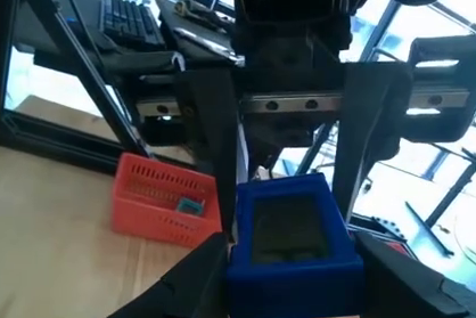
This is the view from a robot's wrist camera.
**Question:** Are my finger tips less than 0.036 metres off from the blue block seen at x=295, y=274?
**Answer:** yes

